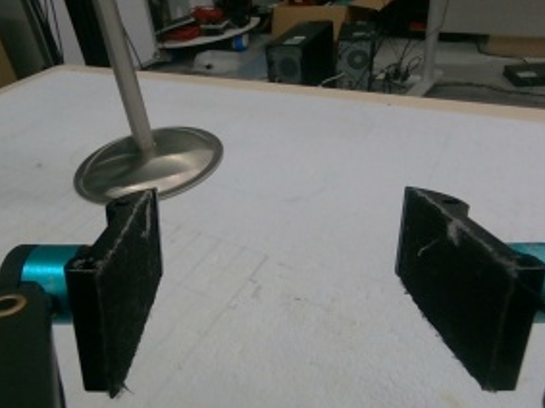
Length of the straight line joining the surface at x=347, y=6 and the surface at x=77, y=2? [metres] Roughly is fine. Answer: ~1.4 meters
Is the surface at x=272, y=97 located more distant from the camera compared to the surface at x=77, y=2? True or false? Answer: false
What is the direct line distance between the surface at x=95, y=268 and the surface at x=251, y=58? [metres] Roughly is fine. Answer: ~2.8 meters
